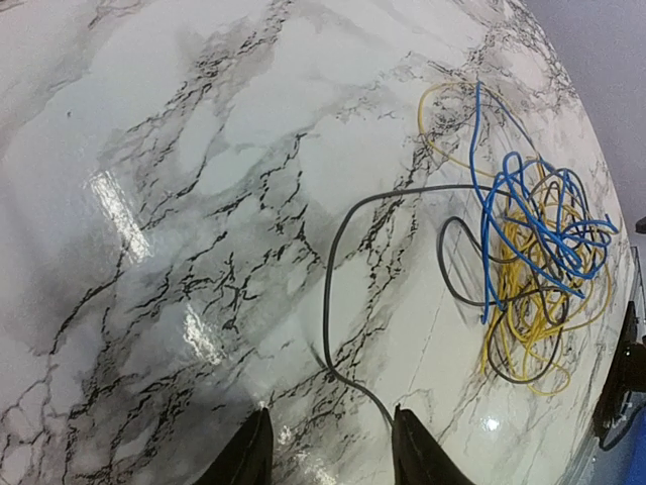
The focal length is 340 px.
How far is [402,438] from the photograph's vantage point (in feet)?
0.261

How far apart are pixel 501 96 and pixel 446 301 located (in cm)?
16.5

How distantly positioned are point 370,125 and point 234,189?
71 millimetres

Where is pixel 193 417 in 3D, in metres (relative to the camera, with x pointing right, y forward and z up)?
(-0.046, 0.099, -0.057)

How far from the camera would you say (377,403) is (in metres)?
0.133

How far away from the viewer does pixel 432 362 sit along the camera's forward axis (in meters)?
0.150

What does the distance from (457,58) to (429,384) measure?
201 millimetres

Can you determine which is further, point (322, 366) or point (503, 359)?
point (503, 359)

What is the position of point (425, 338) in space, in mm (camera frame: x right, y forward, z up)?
(44, 149, -41)

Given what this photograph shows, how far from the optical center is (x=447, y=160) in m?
0.170

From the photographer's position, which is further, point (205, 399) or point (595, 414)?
point (595, 414)

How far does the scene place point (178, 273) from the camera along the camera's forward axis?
10.4 cm

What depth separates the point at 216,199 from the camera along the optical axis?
0.112 metres

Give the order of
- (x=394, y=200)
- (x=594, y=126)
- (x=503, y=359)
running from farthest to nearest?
(x=594, y=126) → (x=503, y=359) → (x=394, y=200)

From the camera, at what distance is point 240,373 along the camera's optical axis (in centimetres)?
10.9

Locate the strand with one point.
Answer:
(331, 263)

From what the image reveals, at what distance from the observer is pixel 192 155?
0.110 metres

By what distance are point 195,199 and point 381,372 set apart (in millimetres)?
100
